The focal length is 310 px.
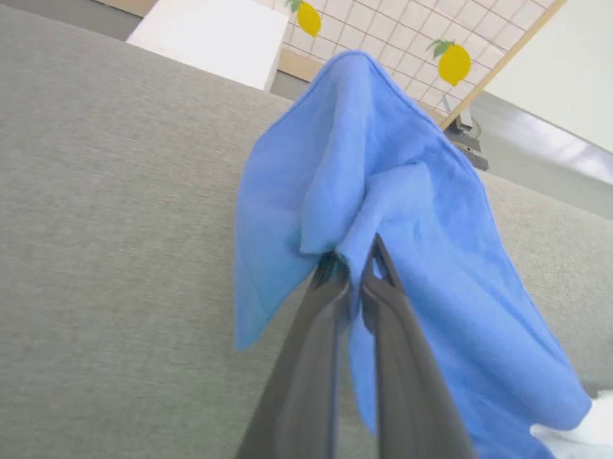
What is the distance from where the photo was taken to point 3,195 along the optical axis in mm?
178

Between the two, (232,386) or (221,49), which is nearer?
(232,386)

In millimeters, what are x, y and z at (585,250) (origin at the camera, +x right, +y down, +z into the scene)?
(305, 24, 305)

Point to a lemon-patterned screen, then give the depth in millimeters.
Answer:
(384, 32), 633 millimeters

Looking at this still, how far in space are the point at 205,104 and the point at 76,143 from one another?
0.285 ft

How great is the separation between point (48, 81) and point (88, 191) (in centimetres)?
9.4

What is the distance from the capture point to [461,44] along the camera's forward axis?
0.607 metres

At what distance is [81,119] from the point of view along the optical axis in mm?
209

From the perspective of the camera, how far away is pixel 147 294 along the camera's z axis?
0.564ft

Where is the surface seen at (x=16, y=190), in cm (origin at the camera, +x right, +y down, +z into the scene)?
(-15.7, -2.1, 18.1)

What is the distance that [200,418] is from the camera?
15.5 cm

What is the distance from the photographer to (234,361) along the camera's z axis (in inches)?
6.64

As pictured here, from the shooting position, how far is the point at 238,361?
0.555 ft

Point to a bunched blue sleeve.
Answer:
[396, 192]

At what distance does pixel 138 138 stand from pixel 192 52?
1.390 feet

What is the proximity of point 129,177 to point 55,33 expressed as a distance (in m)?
0.146

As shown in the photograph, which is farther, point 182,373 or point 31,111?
point 31,111

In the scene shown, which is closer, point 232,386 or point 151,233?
point 232,386

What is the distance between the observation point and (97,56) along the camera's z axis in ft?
0.784
